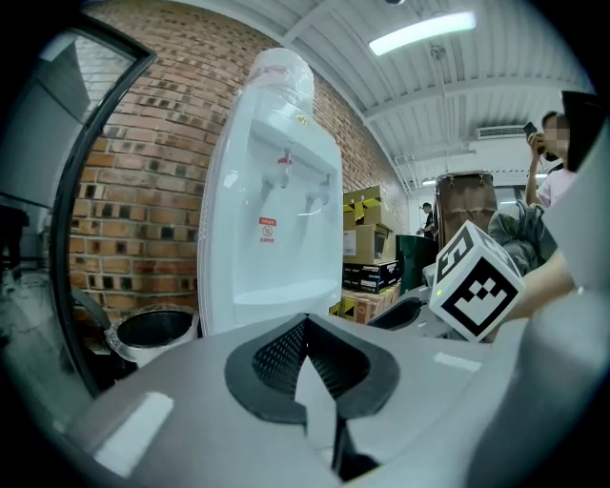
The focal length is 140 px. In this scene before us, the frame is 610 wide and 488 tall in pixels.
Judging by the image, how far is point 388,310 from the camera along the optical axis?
0.19 metres

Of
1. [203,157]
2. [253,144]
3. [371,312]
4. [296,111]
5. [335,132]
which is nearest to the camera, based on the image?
[253,144]

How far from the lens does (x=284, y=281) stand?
10.51 inches

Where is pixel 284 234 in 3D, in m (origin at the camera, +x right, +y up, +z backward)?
(-0.038, 0.017, -0.270)

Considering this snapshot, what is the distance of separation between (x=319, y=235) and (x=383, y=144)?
10.515 ft

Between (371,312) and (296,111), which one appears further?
(371,312)

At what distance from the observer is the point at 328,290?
0.911 ft

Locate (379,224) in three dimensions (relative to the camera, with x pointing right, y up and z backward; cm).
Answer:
(42.5, 11.1, -75.6)

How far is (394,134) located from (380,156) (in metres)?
0.92

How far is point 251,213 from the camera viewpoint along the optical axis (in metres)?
0.22

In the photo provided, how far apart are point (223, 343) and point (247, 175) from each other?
0.23 meters

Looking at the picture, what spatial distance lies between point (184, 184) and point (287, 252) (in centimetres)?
50.0

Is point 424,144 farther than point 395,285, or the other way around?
point 424,144

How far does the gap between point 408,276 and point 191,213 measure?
170.6 centimetres

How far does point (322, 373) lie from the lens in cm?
8.1

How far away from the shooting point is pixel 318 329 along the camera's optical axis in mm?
87

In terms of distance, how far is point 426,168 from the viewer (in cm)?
297.4

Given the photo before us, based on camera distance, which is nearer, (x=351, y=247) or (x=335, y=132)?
(x=351, y=247)

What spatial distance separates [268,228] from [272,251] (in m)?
0.04

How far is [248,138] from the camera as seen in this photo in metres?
0.19

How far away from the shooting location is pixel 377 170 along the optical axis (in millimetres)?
1925

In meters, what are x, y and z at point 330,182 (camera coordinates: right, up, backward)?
(0.066, 0.159, -0.351)

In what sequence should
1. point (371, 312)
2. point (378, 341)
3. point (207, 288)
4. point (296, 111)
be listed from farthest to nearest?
point (371, 312) → point (296, 111) → point (207, 288) → point (378, 341)
